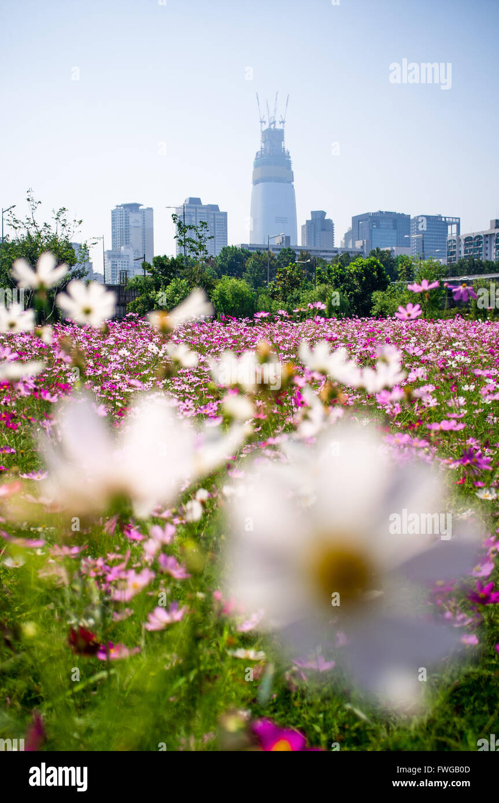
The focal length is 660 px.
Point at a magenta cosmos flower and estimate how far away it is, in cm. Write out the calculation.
Position in the image: (278, 737)
Opposite edges: (251, 728), (319, 749)
Apparent size = √((319 - 251)² + (749 - 728)²) = 71 px
True size ≈ 6.0 cm
Distance from the camera = focal length × true size / apparent size = 660 × 6.0 / 71 = 55.8 cm
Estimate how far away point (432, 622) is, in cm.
72.4
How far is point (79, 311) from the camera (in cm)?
59.3
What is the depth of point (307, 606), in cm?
70.3
